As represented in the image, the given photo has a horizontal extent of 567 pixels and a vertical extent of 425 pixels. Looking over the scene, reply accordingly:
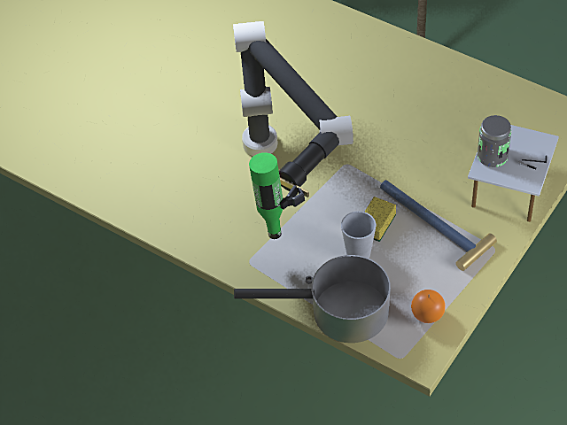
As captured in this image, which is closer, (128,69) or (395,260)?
(395,260)

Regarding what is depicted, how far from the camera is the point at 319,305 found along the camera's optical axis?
285.5 centimetres

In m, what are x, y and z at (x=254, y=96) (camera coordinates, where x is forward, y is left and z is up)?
(3.120, 0.067, 0.269)

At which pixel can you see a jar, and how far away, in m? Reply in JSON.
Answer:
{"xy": [494, 141], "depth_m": 2.964}

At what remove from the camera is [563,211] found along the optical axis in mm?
4103

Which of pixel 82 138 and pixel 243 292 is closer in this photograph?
pixel 243 292

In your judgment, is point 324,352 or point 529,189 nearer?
point 529,189

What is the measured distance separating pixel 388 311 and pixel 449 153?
499 millimetres

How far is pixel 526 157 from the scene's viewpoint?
10.004 ft

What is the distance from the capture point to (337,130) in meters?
2.996

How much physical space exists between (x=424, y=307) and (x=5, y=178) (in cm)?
187.1

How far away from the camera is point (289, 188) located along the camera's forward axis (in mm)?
2936

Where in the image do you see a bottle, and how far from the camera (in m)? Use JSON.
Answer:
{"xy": [267, 190], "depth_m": 2.846}

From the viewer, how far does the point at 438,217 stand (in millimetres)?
3108

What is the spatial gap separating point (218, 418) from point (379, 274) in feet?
3.188

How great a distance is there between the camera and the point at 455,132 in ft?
10.724

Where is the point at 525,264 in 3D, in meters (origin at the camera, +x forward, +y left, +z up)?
(3.986, -0.720, -0.154)

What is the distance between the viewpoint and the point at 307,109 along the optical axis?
3023 millimetres

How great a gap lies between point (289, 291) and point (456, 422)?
39.61 inches
